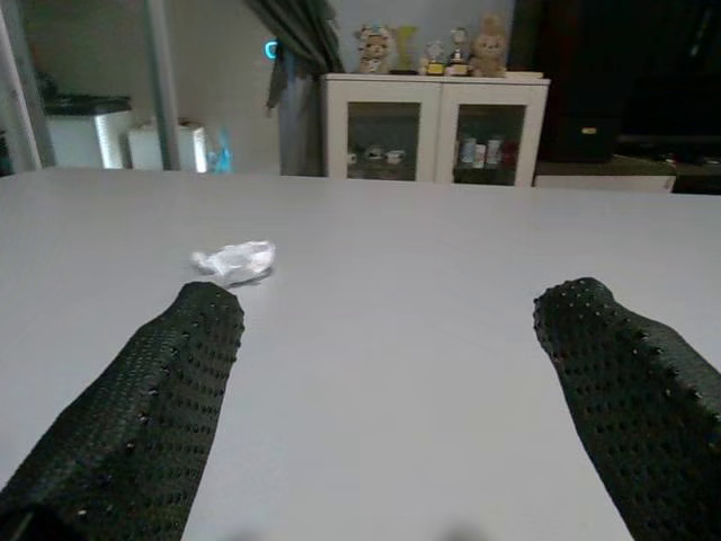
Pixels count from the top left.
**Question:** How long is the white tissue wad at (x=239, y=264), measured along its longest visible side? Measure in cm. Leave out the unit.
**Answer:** 5.9

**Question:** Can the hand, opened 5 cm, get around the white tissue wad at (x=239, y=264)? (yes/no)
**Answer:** yes

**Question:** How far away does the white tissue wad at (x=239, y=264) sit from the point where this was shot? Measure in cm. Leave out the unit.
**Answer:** 36.9

